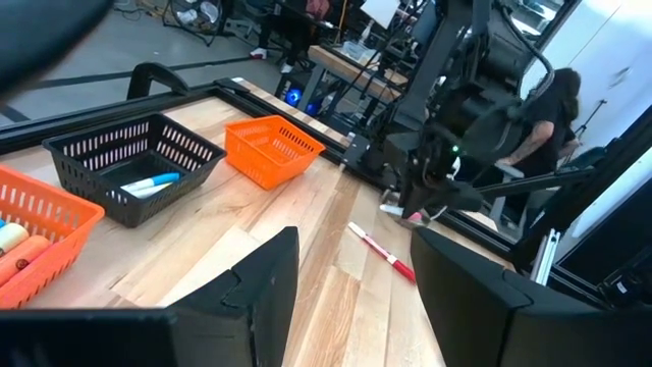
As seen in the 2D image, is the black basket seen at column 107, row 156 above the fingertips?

yes

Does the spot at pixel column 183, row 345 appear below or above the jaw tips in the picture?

below

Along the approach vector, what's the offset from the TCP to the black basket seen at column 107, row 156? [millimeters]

267 mm

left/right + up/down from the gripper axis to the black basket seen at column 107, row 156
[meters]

left: 0.264 m; down: 0.040 m

